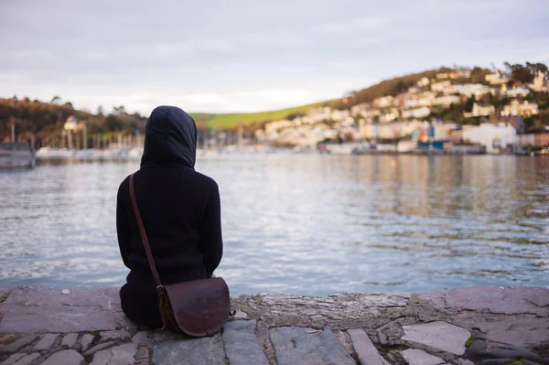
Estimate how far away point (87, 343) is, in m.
2.809
